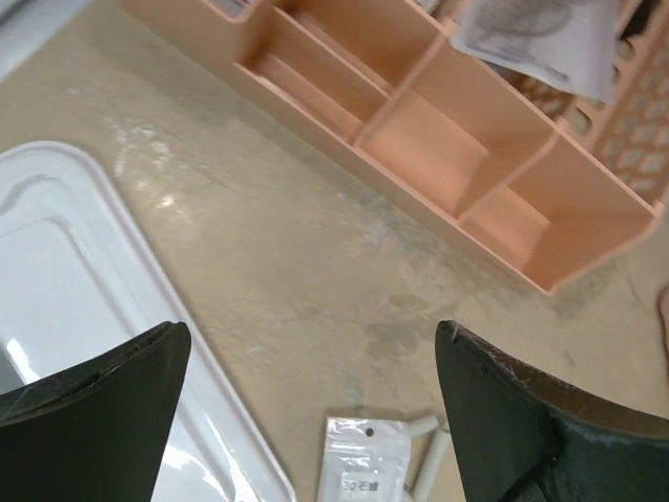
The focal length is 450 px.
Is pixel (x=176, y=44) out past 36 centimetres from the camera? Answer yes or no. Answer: No.
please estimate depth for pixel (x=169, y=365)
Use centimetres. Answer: Roughly 12.9 centimetres.
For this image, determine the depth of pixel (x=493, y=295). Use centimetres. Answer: Roughly 33.1 centimetres.
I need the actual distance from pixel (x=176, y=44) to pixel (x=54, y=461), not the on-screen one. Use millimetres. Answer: Roughly 259 millimetres.
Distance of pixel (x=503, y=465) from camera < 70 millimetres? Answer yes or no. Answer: No.
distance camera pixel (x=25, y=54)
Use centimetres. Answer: Roughly 26.0 centimetres.
